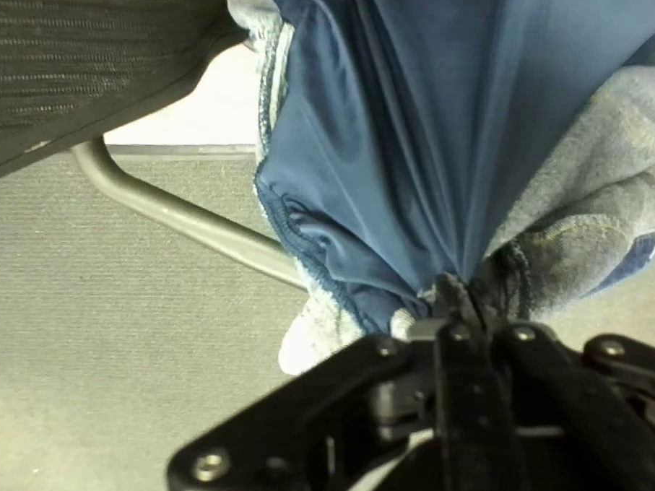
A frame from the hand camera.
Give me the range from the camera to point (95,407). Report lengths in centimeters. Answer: 155.5cm
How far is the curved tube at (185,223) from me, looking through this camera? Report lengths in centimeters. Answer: 40.6cm
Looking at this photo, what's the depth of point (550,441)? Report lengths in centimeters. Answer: 9.1cm
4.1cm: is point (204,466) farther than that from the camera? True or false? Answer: true
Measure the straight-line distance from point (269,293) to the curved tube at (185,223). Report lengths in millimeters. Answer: 883mm
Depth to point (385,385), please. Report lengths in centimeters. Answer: 11.6cm
